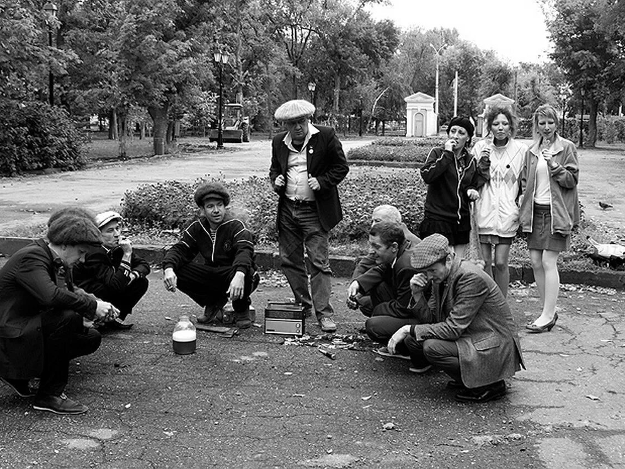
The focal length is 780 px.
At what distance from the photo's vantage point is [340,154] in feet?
20.5

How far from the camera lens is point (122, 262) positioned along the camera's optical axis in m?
5.97

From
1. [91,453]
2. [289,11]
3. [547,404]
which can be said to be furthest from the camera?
[289,11]

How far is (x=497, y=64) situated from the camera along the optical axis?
76567 mm

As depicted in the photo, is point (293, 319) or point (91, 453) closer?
point (91, 453)

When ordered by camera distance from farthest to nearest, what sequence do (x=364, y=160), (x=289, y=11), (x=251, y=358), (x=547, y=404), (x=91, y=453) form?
1. (x=289, y=11)
2. (x=364, y=160)
3. (x=251, y=358)
4. (x=547, y=404)
5. (x=91, y=453)

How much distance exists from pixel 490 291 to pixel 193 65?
83.8 feet

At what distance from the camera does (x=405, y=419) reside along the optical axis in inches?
175

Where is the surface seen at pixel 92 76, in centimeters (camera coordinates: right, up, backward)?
(-838, 601, -2979)

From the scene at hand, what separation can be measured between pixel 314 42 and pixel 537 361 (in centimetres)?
6432

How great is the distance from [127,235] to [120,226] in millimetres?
3722

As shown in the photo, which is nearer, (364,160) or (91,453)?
(91,453)

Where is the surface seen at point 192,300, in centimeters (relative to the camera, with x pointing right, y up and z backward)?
(-113, -62, -731)

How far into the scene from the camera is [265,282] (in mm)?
8220

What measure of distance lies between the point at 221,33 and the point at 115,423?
35113 millimetres

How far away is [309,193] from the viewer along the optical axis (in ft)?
20.6

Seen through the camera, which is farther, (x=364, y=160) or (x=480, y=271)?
(x=364, y=160)

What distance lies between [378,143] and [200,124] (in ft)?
90.1

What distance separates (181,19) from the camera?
1185 inches

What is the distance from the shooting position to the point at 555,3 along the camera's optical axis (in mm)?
45705

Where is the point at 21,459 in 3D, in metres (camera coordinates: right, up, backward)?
(-1.44, -1.11, -3.86)

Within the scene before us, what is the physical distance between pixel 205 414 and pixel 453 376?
150cm

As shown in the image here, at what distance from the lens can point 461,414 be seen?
4529mm
